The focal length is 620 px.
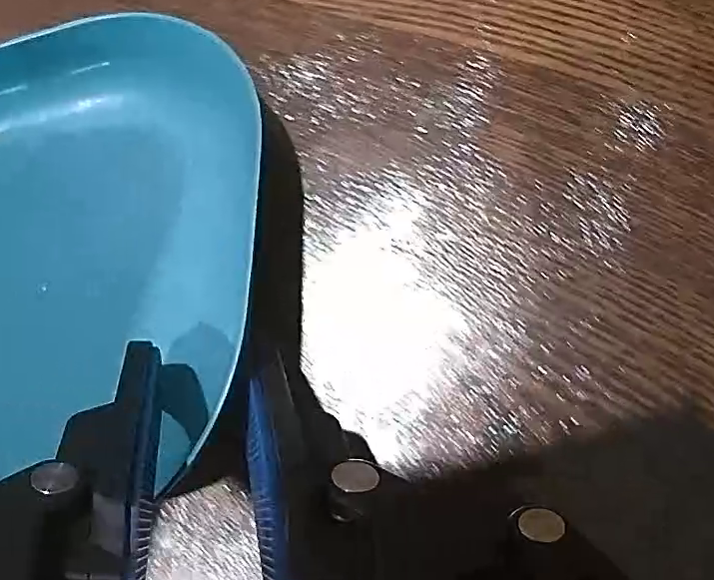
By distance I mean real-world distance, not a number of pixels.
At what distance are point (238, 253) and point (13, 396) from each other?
6.9cm

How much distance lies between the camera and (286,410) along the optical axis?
0.10 m

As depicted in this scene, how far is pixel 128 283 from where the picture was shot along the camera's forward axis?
14.0 centimetres

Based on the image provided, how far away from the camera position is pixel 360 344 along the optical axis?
132 millimetres

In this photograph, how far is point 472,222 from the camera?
0.14 metres

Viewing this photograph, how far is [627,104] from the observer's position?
0.448 ft

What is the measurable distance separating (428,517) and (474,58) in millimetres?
111

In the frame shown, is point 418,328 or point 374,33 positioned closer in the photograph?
point 418,328

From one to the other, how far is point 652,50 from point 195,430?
14.4 cm

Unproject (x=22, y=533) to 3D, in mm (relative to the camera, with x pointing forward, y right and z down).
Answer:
(64, -39, 32)

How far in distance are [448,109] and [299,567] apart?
109 millimetres

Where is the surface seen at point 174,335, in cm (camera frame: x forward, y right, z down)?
(13.4, -4.1, 1.1)

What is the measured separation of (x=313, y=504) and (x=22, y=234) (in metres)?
0.12

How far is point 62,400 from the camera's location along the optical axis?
135 millimetres

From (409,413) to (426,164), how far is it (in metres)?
0.06

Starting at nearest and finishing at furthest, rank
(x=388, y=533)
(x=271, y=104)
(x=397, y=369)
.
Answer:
(x=388, y=533) → (x=397, y=369) → (x=271, y=104)

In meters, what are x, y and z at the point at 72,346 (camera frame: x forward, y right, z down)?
(0.138, -0.068, 0.015)

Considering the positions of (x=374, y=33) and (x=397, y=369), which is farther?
(x=374, y=33)

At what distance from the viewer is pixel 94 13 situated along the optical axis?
0.17 meters

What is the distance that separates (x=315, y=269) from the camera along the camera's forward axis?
13.9cm

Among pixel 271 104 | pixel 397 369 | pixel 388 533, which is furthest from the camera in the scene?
pixel 271 104

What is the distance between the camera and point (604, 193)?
0.13 m

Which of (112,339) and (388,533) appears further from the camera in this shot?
(112,339)
